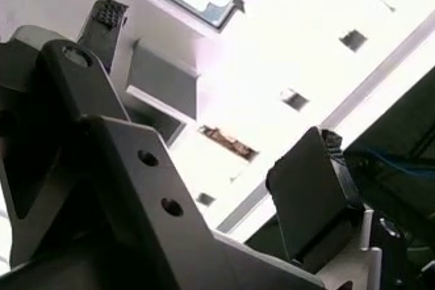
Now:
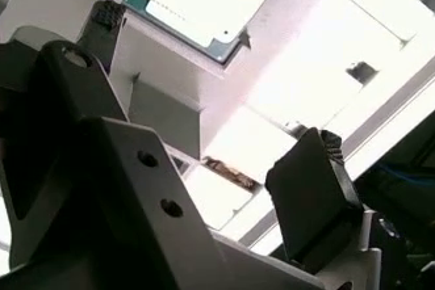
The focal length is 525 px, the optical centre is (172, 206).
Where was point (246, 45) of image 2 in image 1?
[240, 9]
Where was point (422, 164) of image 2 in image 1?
[421, 155]
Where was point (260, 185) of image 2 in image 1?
[256, 153]
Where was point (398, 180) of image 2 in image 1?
[397, 171]
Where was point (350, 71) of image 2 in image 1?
[342, 39]
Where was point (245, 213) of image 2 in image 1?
[240, 181]
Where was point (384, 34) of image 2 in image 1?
[374, 2]
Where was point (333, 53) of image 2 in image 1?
[323, 18]
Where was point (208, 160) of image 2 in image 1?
[205, 129]
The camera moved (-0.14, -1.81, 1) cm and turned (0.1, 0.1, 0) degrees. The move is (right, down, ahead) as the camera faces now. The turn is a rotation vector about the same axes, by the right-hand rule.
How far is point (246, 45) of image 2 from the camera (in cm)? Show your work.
Same point in image 1: (240, 9)
Lens distortion: small
Corrected for the turn = (240, 9) rotated by (-0.1, -0.1, 0) degrees = (239, 10)
Shift in y = 10 - 45 = -35 px
Pixels from centre = 10 - 206 = -196 px
Depth = (focal length * move down - pixels from centre * move ahead) / shift = (525 * (-1.81) - (-196) * 1) / (-35) = (-950.25 - (-196)) / (-35) = -754.25 / (-35) = 21.6 cm
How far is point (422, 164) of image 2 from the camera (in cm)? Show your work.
Same point in image 1: (421, 155)
Lens distortion: small
Corrected for the turn = (421, 155) rotated by (-0.1, -0.1, 0) degrees = (420, 156)
Shift in y = 156 - 164 = -8 px, too small to triangulate
Estimated depth ≈ 120.6 cm
